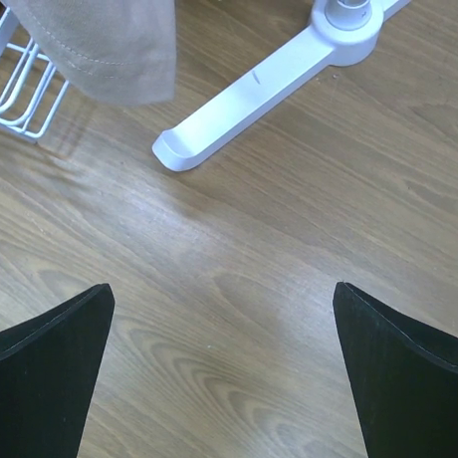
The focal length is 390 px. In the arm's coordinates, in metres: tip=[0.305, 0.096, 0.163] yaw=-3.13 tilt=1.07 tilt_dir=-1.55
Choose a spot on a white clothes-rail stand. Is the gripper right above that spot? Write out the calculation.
White clothes-rail stand: pixel (341, 34)
Going straight down, the gripper lands at: (234, 306)
Gap right in the picture ≈ 0.086 m
Gap up in the picture ≈ 0.205 m
Picture right, in the arm's axes = (cos(yaw), sin(yaw)) = (cos(-3.13), sin(-3.13)) = (-1.000, -0.012)
Picture up, in the arm's axes = (-sin(yaw), cos(yaw)) = (0.012, -1.000)
Move = gap right · picture right + gap up · picture up = 0.086 · (-1.000, -0.012) + 0.205 · (0.012, -1.000) = (-0.084, -0.206) m
Target = tip + move = (0.305, 0.096) + (-0.084, -0.206) = (0.221, -0.110) m
Length of the move = √((-0.084)² + (-0.206)²) = 0.222 m
Lined up (within 0.02 m)? 0.222 ≥ 0.02, so no
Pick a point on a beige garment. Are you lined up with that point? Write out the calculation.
Beige garment: pixel (113, 47)
Going straight down, the gripper lands at: (234, 306)
Gap right in the picture ≈ -0.042 m
Gap up in the picture ≈ 0.098 m
Picture right, in the arm's axes = (cos(yaw), sin(yaw)) = (cos(-3.13), sin(-3.13)) = (-1.000, -0.012)
Picture up, in the arm's axes = (-sin(yaw), cos(yaw)) = (0.012, -1.000)
Move = gap right · picture right + gap up · picture up = -0.042 · (-1.000, -0.012) + 0.098 · (0.012, -1.000) = (0.043, -0.097) m
Target = tip + move = (0.305, 0.096) + (0.043, -0.097) = (0.348, -0.001) m
Length of the move = √(0.043² + (-0.097)²) = 0.106 m
Lined up (within 0.02 m)? 0.106 ≥ 0.02, so no
